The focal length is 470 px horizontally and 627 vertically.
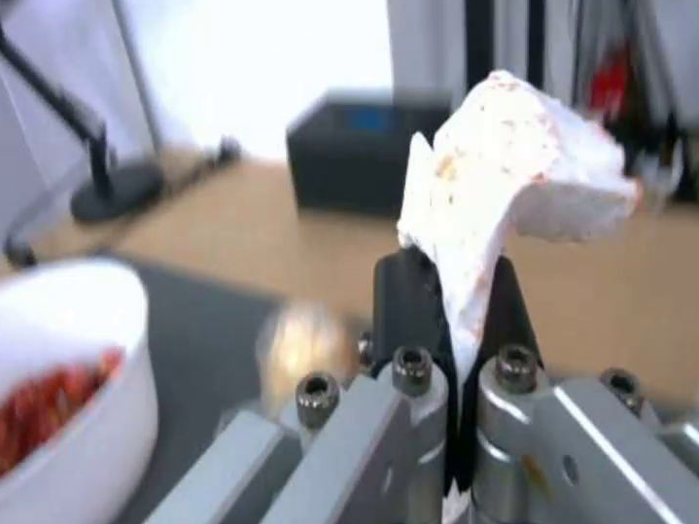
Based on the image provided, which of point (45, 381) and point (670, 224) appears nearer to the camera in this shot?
point (45, 381)

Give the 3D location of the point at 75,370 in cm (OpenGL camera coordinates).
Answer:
(-24.0, -7.2, -43.7)

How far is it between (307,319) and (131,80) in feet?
2.325

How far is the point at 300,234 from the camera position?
2.200 ft

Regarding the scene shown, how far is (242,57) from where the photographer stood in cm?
81.8

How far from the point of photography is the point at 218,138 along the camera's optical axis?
93.2 centimetres

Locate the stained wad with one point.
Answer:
(506, 178)

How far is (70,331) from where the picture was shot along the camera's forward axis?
475mm

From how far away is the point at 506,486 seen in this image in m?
0.091

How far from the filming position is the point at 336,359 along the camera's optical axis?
405 millimetres

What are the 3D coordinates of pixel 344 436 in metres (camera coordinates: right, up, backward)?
(-0.001, -0.021, -0.074)

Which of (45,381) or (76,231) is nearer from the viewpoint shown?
(45,381)

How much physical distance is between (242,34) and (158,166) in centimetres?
23.4

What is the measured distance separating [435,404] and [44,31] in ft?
3.720

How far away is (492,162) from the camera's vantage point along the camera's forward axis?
11.1 centimetres

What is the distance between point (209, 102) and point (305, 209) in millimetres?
330

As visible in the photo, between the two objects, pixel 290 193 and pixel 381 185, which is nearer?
pixel 381 185

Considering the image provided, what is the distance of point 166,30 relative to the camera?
888 mm
